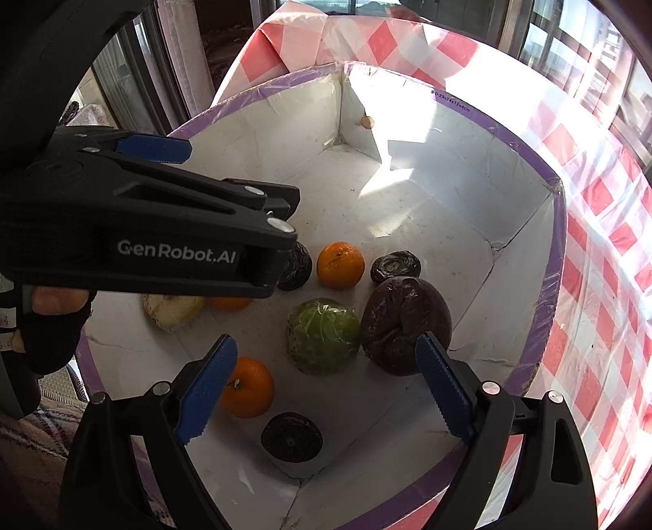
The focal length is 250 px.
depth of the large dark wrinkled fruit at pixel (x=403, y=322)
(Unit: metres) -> approximately 0.140 m
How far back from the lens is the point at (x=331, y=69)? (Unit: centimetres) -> approximately 19.3 cm
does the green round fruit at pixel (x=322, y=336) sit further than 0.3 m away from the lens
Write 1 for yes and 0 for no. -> 0
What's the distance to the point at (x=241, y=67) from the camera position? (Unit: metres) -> approximately 0.155 m
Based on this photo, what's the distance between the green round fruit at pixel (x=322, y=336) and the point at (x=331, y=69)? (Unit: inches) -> approximately 9.8 in
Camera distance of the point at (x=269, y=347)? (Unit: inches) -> approximately 7.6 in
